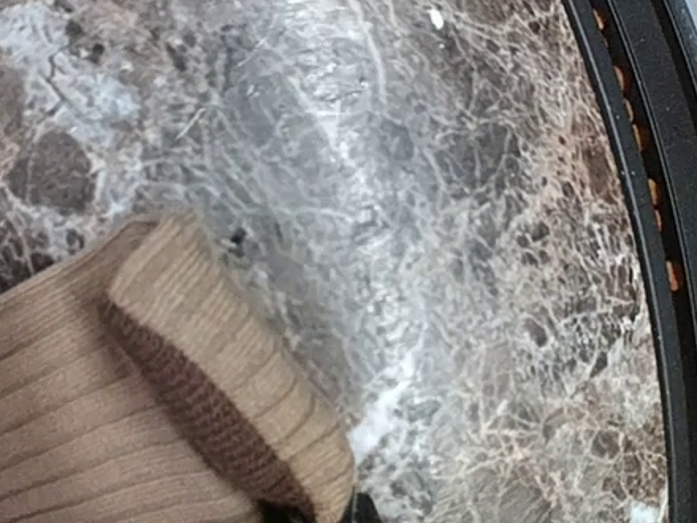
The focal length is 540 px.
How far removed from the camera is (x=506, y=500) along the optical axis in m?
0.116

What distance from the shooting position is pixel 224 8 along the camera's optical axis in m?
0.100

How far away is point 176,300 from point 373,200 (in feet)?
0.141

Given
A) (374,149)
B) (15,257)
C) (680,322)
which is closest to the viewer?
(15,257)

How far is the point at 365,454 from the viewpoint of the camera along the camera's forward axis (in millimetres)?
106

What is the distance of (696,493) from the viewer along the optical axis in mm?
139

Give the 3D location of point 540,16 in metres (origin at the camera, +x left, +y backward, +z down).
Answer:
(-0.050, -0.124, -0.062)

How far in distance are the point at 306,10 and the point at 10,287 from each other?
0.267 ft

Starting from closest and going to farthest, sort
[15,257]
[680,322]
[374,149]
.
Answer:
[15,257] < [374,149] < [680,322]

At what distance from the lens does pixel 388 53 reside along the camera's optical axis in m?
0.111

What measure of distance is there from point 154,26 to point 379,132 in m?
0.051

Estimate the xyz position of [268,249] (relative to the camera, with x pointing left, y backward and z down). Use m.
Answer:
(0.015, -0.102, -0.002)

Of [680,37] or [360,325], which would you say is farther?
[680,37]

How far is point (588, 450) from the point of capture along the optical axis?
0.406 feet

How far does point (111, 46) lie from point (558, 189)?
0.340ft

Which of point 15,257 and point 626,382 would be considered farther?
point 626,382

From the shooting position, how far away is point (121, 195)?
94 mm

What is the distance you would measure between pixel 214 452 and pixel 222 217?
4.4cm

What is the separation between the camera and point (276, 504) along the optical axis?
0.098 meters

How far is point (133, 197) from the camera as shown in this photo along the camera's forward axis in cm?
9.4

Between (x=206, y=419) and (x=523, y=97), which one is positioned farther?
(x=523, y=97)

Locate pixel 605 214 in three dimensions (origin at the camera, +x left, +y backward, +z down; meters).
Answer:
(-0.065, -0.127, -0.011)

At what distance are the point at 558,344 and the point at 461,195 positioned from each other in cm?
4.3
